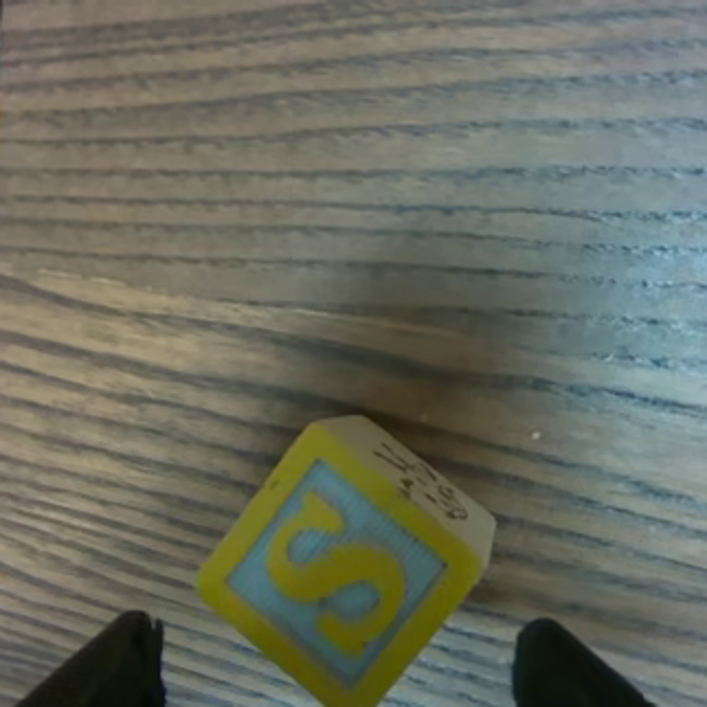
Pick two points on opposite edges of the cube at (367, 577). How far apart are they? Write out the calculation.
Real span ≈ 2.8 cm
Endpoints: (261, 490), (434, 632)
Span in the image = sqrt((434 - 261)^2 + (632 - 490)^2) = 224 px
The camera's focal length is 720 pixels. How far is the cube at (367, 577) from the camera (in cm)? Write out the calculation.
Distance = focal length * real span / span in the image = 720 * 2.8 / 224 = 9.0 cm
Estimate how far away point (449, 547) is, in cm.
8.7
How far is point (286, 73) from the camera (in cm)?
12.8
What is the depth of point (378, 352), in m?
0.125
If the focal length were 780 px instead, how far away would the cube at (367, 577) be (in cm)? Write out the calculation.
Distance = focal length * real span / span in the image = 780 * 2.8 / 224 = 9.8 cm
